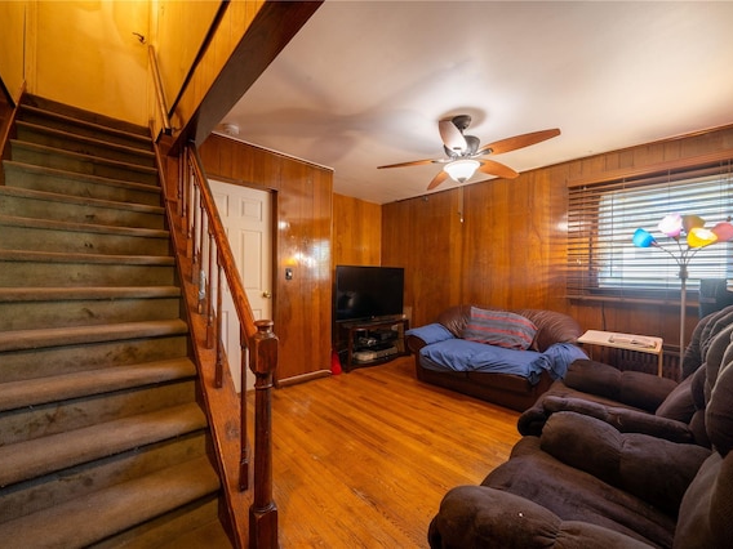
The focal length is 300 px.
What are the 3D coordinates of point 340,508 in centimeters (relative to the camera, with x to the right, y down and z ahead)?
(-14, 128, 164)

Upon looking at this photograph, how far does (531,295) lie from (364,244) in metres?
2.62

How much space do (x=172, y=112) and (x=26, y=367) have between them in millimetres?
1962

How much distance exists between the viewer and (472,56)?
1.73m

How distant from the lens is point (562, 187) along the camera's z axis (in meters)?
3.30

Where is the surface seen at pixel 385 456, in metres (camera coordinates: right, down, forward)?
(0.14, 1.27, 2.08)

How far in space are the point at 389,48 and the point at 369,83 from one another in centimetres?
32

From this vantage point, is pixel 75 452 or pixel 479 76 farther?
pixel 479 76

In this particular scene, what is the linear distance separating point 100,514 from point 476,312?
3.49 metres

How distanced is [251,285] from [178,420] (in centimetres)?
193

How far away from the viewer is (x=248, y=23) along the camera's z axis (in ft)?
4.09

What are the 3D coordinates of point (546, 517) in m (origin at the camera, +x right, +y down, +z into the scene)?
(0.48, 0.64, 0.78)

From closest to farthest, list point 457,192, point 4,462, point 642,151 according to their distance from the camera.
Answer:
point 4,462 < point 642,151 < point 457,192

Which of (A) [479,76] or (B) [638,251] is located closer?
(A) [479,76]

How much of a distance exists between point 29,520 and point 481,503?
60.0 inches

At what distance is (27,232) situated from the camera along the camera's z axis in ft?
5.70

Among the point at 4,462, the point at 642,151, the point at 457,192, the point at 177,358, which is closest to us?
the point at 4,462

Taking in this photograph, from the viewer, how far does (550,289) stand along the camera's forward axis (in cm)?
339

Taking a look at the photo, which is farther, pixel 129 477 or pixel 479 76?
pixel 479 76

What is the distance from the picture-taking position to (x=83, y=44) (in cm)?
307

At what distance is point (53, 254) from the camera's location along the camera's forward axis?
1.65 m

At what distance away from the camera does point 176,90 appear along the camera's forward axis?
91.7 inches

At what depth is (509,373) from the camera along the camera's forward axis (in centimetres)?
270
